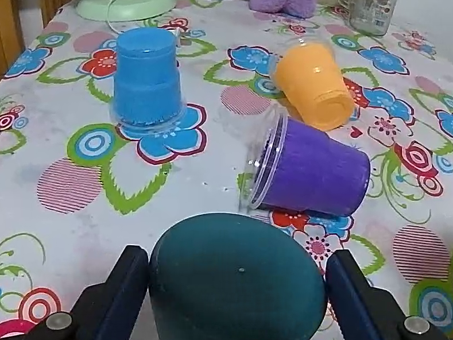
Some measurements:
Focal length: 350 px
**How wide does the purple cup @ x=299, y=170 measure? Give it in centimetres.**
6.1

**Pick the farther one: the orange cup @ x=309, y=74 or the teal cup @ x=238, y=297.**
orange cup

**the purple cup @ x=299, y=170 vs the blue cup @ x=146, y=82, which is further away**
blue cup

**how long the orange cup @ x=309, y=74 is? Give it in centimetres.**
9.2

